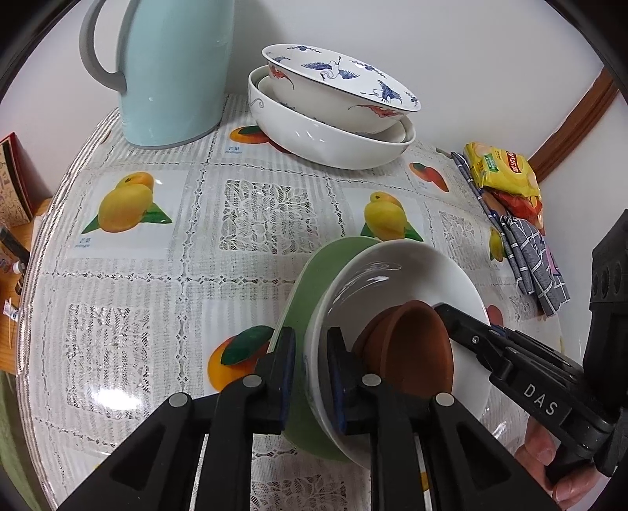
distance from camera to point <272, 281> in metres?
0.17 metres

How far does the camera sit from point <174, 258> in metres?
0.15 metres

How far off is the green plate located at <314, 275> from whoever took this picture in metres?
0.13 metres

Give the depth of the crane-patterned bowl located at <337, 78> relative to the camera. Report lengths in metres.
0.25 metres

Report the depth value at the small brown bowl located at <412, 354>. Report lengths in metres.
0.12 metres

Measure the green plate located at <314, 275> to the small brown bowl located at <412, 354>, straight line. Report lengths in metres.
0.07 metres

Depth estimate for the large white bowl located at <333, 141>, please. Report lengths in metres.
0.18 metres

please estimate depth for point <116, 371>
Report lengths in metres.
0.11 metres

